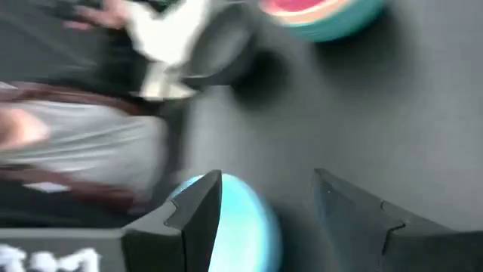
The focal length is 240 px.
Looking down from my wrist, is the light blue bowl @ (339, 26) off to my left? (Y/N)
N
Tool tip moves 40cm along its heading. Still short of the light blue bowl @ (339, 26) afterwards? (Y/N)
N
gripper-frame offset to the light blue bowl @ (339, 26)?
right by 10.3cm, up by 7.9cm, forward by 21.7cm
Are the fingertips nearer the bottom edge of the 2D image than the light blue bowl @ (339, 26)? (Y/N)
Y
